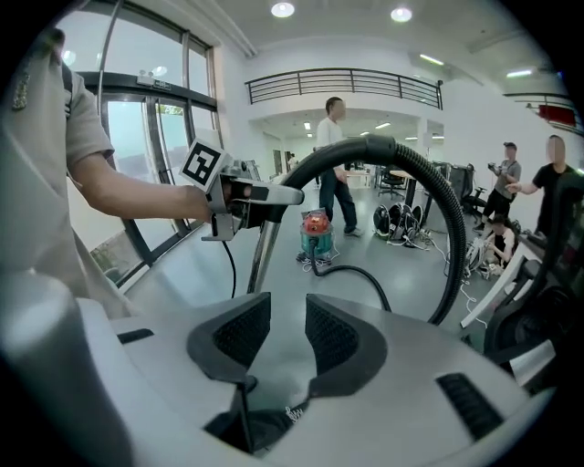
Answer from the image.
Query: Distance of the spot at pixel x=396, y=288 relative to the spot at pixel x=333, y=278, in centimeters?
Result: Approximately 57 cm
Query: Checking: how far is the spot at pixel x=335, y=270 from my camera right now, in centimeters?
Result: Approximately 125 cm
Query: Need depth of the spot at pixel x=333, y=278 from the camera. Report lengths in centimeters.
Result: Approximately 118 cm
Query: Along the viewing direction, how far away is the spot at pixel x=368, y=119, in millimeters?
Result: Approximately 3793 mm
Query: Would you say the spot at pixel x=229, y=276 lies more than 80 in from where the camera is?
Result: Nope
